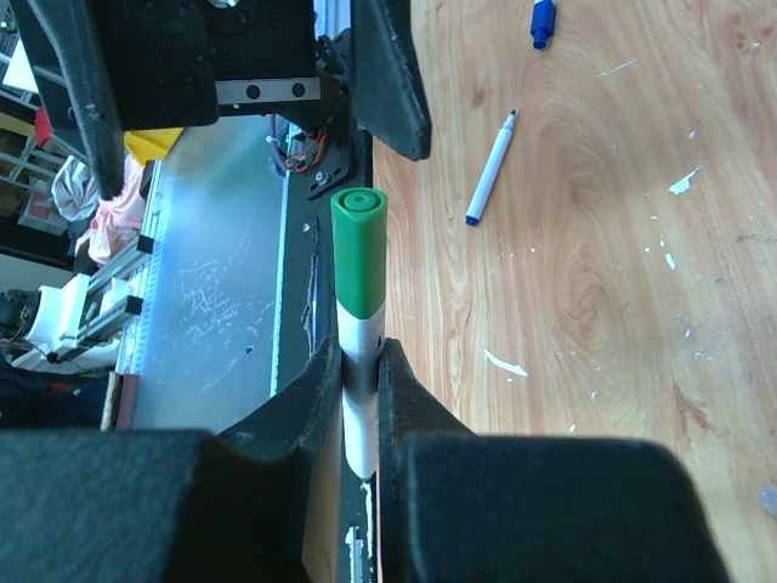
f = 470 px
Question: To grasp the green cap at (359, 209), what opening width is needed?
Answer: ~12 mm.

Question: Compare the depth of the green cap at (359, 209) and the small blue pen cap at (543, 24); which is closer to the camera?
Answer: The green cap.

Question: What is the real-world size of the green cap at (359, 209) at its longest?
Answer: ~32 mm.

